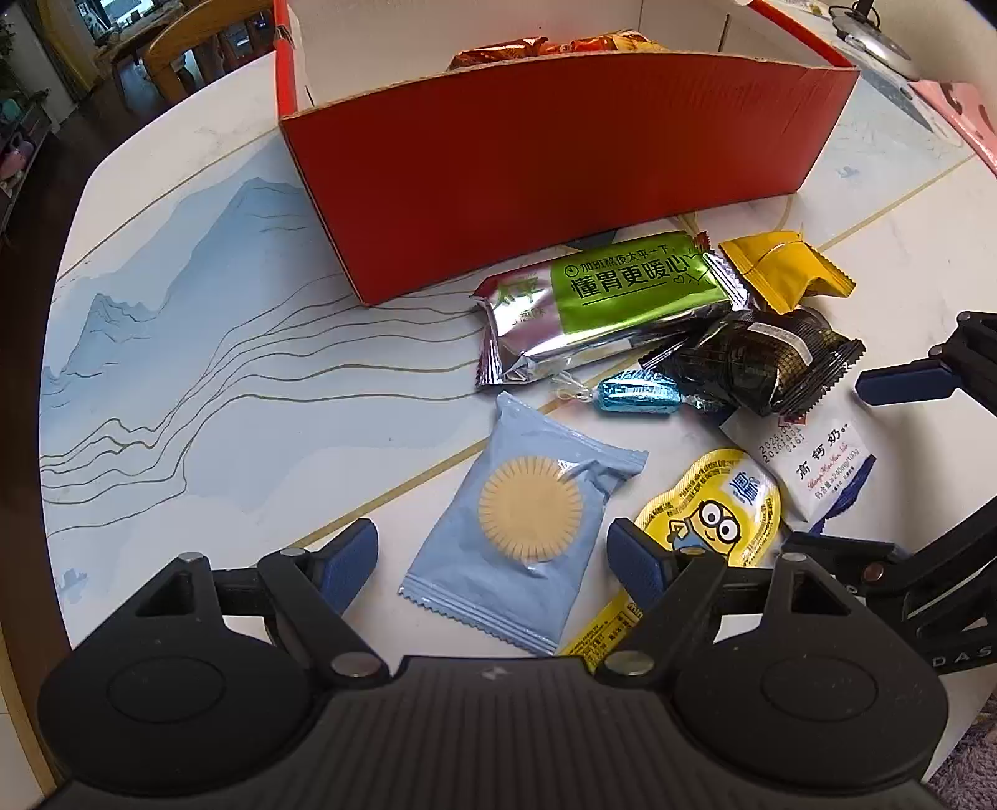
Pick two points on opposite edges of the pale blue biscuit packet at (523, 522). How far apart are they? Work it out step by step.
True span: about 8.0 cm
Edges: (474, 626), (568, 428)
Span in pixels = sqrt((568 - 474)^2 + (626 - 428)^2) = 219 px
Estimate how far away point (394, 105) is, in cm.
11.4
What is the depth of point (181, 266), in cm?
22.7
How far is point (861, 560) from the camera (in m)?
0.11
